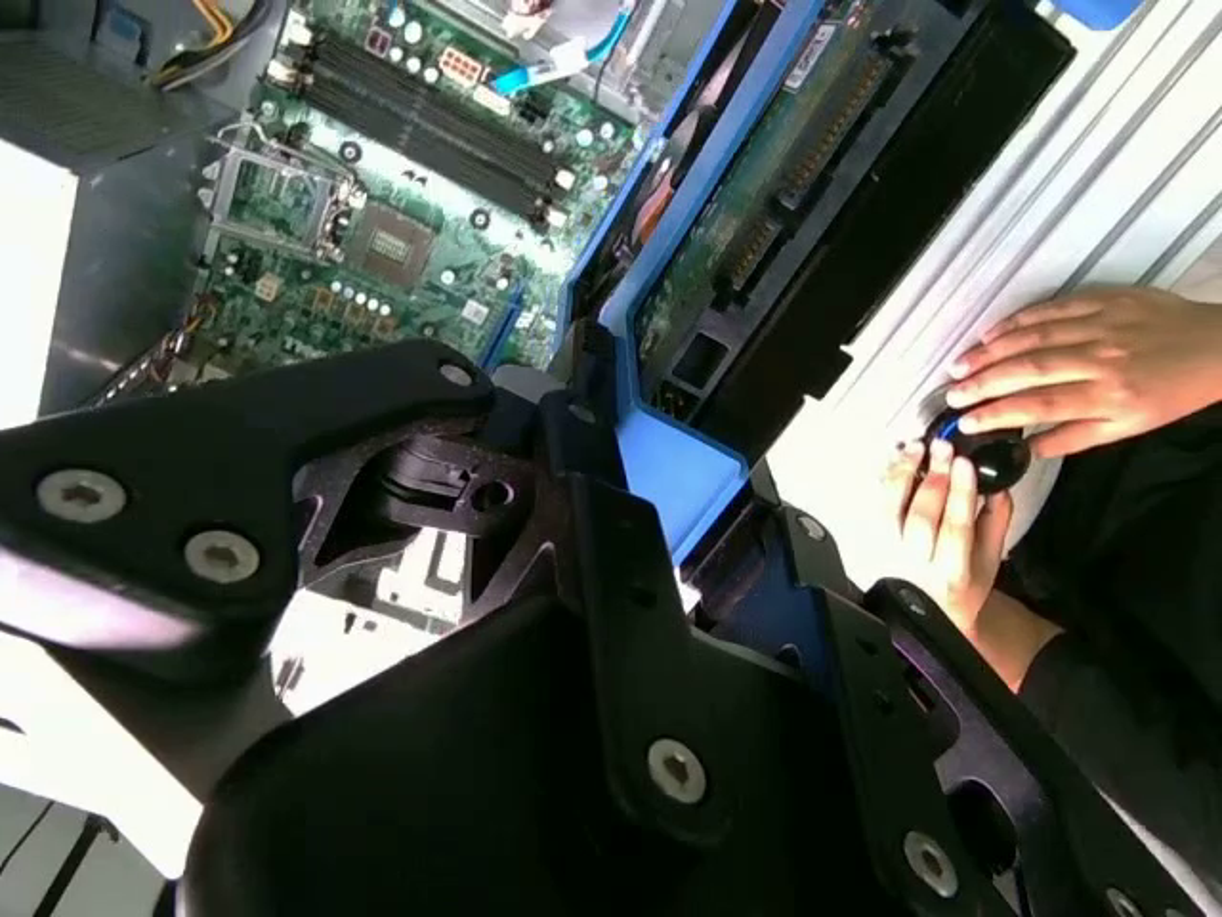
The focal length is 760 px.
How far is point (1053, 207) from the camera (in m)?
0.441
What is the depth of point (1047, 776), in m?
0.094
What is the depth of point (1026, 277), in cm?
46.3
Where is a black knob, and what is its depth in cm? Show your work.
Location: (999, 453)
Opposite edges: (944, 411), (1019, 478)
Apparent size = sqrt((1019 - 944)**2 + (478 - 411)**2) = 101 px
Real size ~ 6.3 cm
Distance from the camera = focal length * real size / apparent size = 760 * 6.3 / 101 = 47.4 cm
